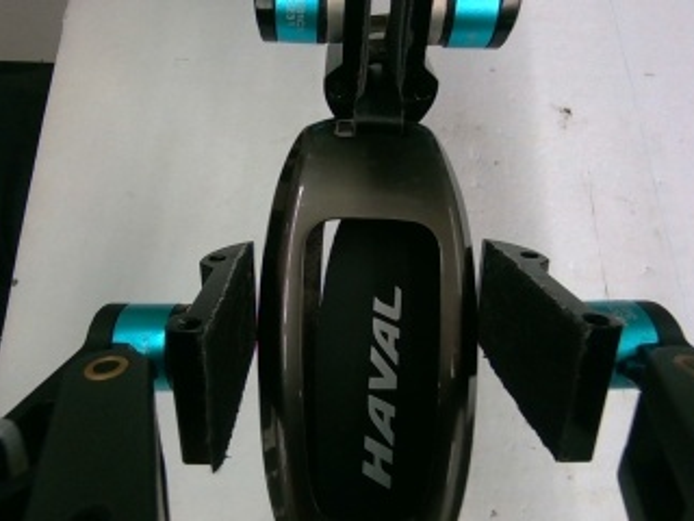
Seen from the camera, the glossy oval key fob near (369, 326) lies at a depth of 0.08 metres.
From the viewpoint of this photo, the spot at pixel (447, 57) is 0.25 metres away.
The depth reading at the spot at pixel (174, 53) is 0.23 metres.
